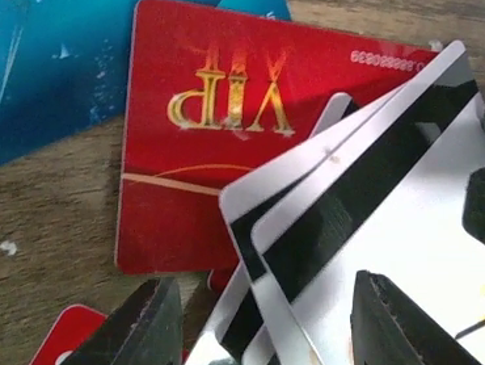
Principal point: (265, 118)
Determine where the red VIP card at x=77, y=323 lies with respect to the gripper's fingertips, reporting x, y, z in m with camera axes x right, y down, z forward. -0.037, 0.005, 0.003
